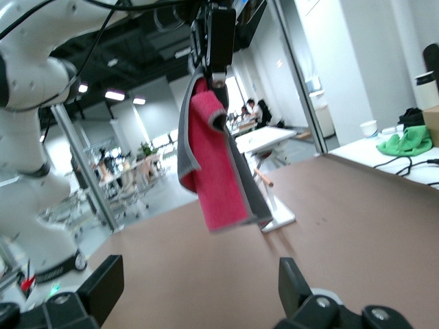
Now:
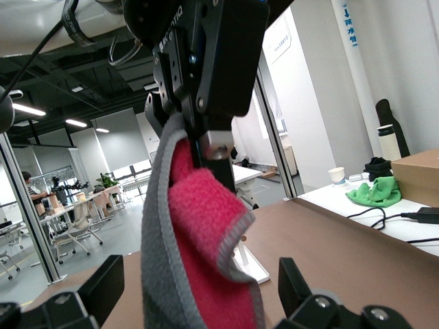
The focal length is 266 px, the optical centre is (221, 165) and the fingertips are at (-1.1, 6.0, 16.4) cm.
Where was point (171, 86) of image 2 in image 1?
[197, 51]
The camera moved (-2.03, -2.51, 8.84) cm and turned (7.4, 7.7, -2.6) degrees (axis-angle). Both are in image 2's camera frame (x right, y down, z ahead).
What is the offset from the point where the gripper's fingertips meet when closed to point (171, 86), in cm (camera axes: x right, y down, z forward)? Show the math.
Match in image 1: (197, 51)
Lens distortion: small
Without the rotation = (197, 51) rotated by (-7.4, -7.7, 2.6) degrees = (167, 86)
Disparity in x = 167 - 171 = -4 px, too small to triangulate
Depth ≈ 20.6 cm
Right of the camera = (x - centre x) · depth / focal length = (171 - 221) · 20.6 / 266 = -3.9 cm
Down from the camera = (y - centre y) · depth / focal length = (86 - 165) · 20.6 / 266 = -6.1 cm
From the fingertips = (right, down, depth) - fingertips = (-3.9, -6.1, 20.6) - (-1.1, 6.0, 16.4) = (-2.8, -12.1, 4.2) cm
If I closed now, would that point be between the fingertips? no
